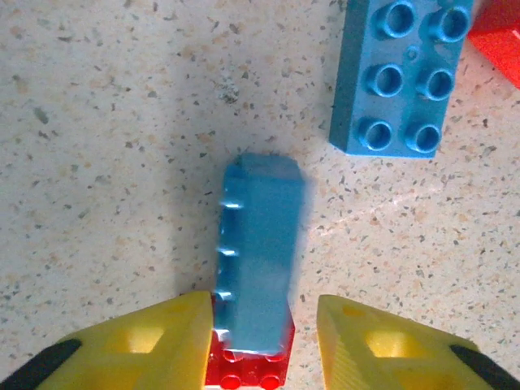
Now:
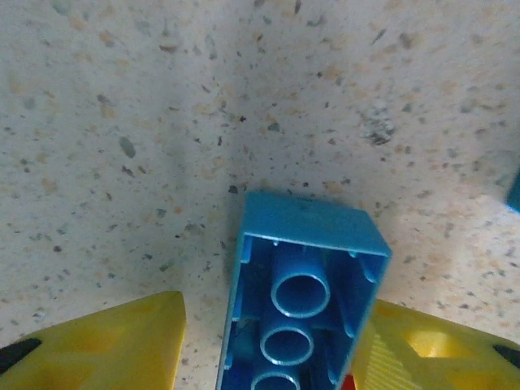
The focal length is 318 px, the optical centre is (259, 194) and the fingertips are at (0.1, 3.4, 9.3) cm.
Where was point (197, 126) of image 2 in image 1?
[95, 96]
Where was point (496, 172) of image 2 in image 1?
[316, 119]
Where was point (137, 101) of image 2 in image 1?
[45, 79]
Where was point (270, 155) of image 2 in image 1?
[152, 116]
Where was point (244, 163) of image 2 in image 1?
[134, 123]
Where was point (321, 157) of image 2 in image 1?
[190, 115]
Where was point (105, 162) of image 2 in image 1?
[24, 128]
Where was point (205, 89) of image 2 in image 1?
[97, 68]
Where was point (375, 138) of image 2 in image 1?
[227, 98]
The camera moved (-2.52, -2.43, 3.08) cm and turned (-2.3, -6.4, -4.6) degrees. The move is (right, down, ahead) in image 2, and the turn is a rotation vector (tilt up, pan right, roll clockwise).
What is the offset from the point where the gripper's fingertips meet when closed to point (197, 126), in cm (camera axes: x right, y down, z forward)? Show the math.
Same point in image 1: (95, 96)
Lens distortion: small
Without the rotation = (95, 96) rotated by (2.3, 6.4, 4.6) degrees = (144, 76)
Disparity in x = 144 − 197 = -53 px
Pixels from centre = 144 − 259 = -115 px
Depth = (focal length × move right − pixels from centre × move ahead) / disparity = (318 × (-2.52) − (-115) × 3.08) / (-53) = (-801.36 − (-354.2)) / (-53) = -447.16 / (-53) = 8.4 cm
Right of the camera = (x − centre x) × depth / focal length = (197 − 259) × 8.4 / 318 = -1.6 cm
Down from the camera = (y − centre y) × depth / focal length = (126 − 194) × 8.4 / 318 = -1.8 cm
Offset = (right, down, depth) − fingertips = (-1.6, -1.8, 8.4) − (0.1, 3.4, 9.3) = (-1.7, -5.2, -0.9) cm
Between the fingers? no
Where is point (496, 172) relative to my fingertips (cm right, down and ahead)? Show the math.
Same point in image 1: (316, 119)
Lens distortion: small
Without the rotation = (316, 119) rotated by (2.3, 6.4, 4.6) degrees = (361, 110)
Disparity in x = 361 − 496 = -135 px
Pixels from centre = 361 − 259 = 102 px
Depth = (focal length × move right − pixels from centre × move ahead) / disparity = (318 × (-2.52) − 102 × 3.08) / (-135) = (-801.36 − 314.16) / (-135) = -1115.52 / (-135) = 8.3 cm
Right of the camera = (x − centre x) × depth / focal length = (496 − 259) × 8.3 / 318 = 6.2 cm
Down from the camera = (y − centre y) × depth / focal length = (172 − 194) × 8.3 / 318 = -0.6 cm
Offset = (right, down, depth) − fingertips = (6.2, -0.6, 8.3) − (0.1, 3.4, 9.3) = (6.1, -4.0, -1.0) cm
Between the fingers? no
